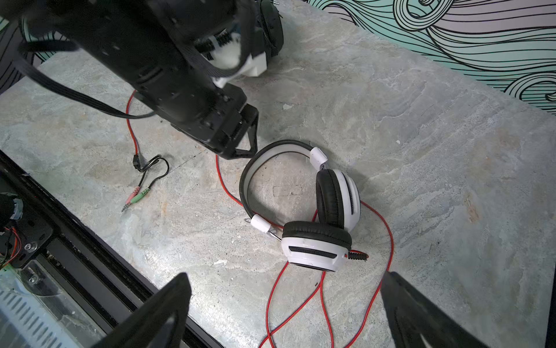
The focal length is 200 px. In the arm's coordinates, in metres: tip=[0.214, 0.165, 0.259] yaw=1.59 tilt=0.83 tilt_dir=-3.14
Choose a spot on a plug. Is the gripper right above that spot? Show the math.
Plug: pixel (137, 194)
Spot straight below the gripper: (281, 260)
Error right in the image ≈ -0.272 m
Error up in the image ≈ 0.110 m
Image right, in the arm's axes = (cos(yaw), sin(yaw)) = (cos(1.59), sin(1.59)) = (-0.019, 1.000)
Image up, in the arm's axes = (-sin(yaw), cos(yaw)) = (-1.000, -0.019)
Move = error right × image right + error up × image up = -0.272 × (-0.019, 1.000) + 0.110 × (-1.000, -0.019) = (-0.105, -0.274) m
Target = tip + move = (0.214, 0.165) + (-0.105, -0.274) = (0.109, -0.109) m
Length of the move = √((-0.105)² + (-0.274)²) = 0.293 m
Lined up (within 0.02 m)? 0.293 ≥ 0.02, so no
